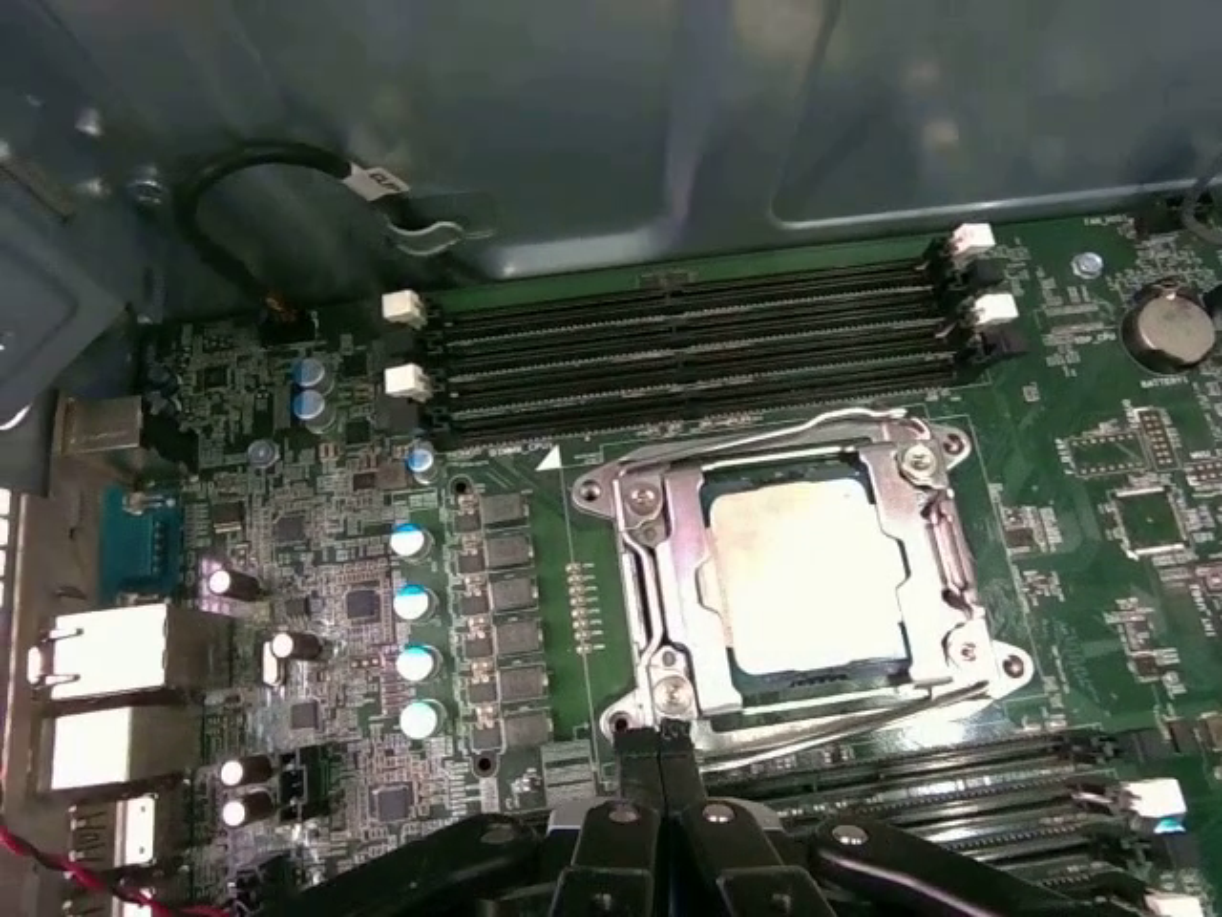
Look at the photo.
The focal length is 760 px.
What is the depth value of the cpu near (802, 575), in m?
0.177 metres

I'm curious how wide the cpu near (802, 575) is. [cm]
4.5 centimetres

